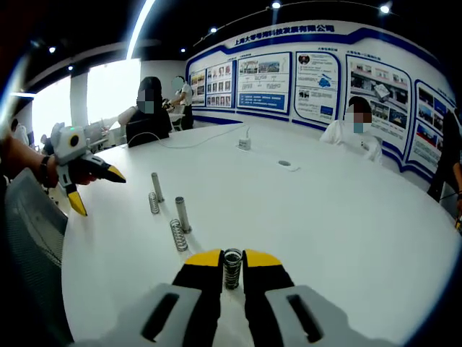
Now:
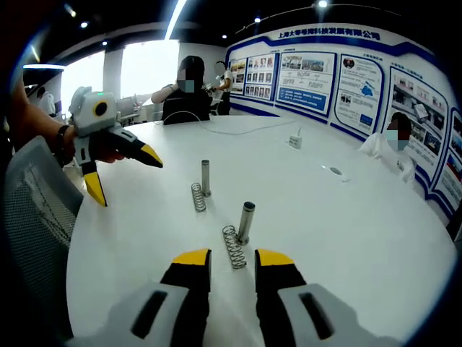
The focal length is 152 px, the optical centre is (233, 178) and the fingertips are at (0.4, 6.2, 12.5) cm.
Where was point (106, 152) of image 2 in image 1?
[82, 176]
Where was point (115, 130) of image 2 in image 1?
[86, 157]
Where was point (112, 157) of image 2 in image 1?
[87, 179]
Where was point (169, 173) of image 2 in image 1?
[133, 187]
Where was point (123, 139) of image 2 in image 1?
[93, 164]
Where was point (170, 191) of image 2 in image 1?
[134, 201]
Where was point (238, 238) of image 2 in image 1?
[182, 228]
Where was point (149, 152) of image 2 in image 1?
[114, 171]
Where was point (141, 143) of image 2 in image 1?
[107, 165]
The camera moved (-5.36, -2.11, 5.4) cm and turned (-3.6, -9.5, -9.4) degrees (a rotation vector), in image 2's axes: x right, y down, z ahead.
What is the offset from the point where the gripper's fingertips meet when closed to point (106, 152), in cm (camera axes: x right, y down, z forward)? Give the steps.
In image 1: (82, 176)
Lens distortion: too large to triangulate
Depth by eye: about 19.4 cm
Right of the camera: about -22.1 cm
Down from the camera: about -4.6 cm
From the fingertips = (right, down, depth) - fingertips = (-22.1, -4.6, 19.4) - (0.4, 6.2, 12.5) = (-22.5, -10.8, 6.9) cm
If I closed now, would that point be between the fingertips? no
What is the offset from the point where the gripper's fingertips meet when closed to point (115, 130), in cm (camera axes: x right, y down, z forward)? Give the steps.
In image 1: (86, 157)
Lens distortion: too large to triangulate
Depth by eye: about 19.2 cm
Right of the camera: about -20.2 cm
Down from the camera: about -8.2 cm
From the fingertips = (right, down, depth) - fingertips = (-20.2, -8.2, 19.2) - (0.4, 6.2, 12.5) = (-20.6, -14.4, 6.7) cm
If I closed now, would that point be between the fingertips? no
